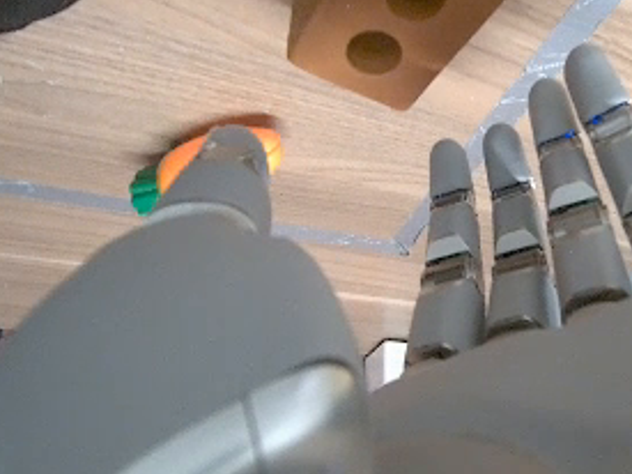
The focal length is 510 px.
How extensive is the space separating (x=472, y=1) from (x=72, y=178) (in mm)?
268

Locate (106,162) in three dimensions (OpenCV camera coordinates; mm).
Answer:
(-115, -41, 329)

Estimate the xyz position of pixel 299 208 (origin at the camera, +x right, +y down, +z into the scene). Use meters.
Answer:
(-0.008, -0.018, 0.357)

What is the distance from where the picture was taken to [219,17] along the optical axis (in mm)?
229

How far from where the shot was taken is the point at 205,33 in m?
0.24

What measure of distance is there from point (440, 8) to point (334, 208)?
198mm

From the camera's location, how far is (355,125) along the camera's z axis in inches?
11.01

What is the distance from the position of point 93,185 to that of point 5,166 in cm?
4.3

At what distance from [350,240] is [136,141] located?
0.514 ft

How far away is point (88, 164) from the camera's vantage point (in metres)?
0.33

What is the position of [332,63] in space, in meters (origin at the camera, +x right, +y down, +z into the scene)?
(0.007, -0.059, 0.190)

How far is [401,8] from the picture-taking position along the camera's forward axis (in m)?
0.17

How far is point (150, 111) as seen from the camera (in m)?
0.29

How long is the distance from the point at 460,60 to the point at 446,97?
0.078 ft

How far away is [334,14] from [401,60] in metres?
0.03

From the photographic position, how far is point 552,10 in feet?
0.66

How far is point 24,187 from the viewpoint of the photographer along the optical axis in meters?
0.36

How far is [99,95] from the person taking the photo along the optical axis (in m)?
0.28
